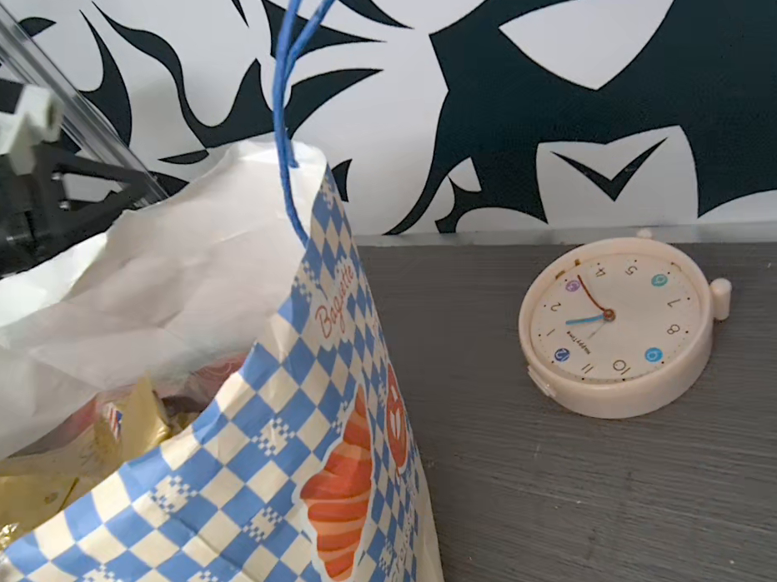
Looking at this photo, what's the depth of the round clock, in inches? Answer in a sentence. The depth of the round clock is 15 inches.
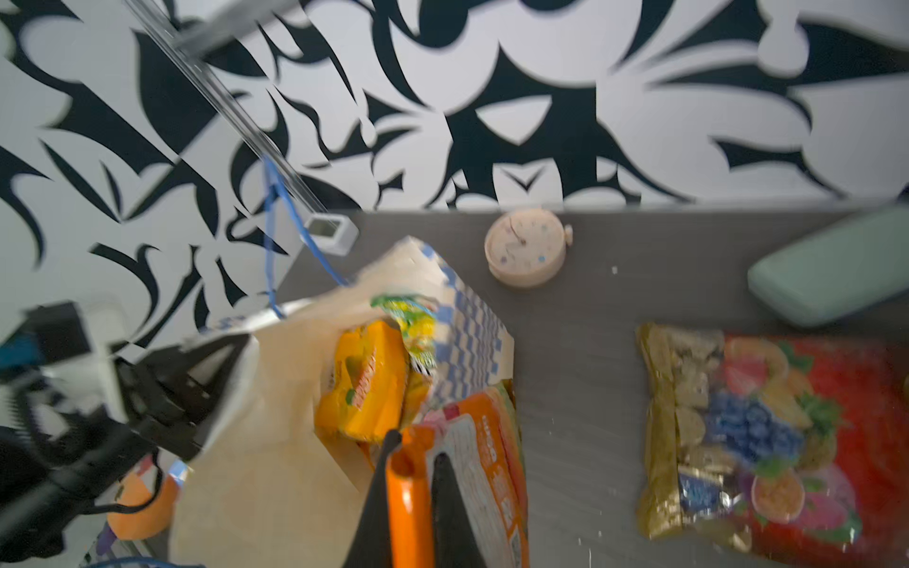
Looking at this photo, what's the depth of the yellow packet at x=358, y=411, in inches? Answer in a sentence. The depth of the yellow packet at x=358, y=411 is 16 inches.
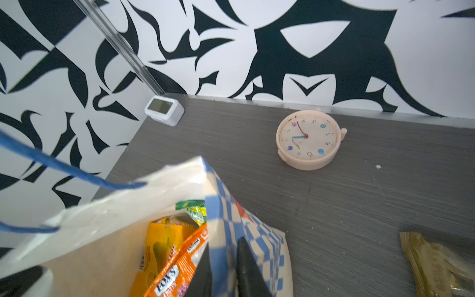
Looking at this photo, what's the depth of the round cream clock, in inches? Answer in a sentence. The depth of the round cream clock is 14 inches.
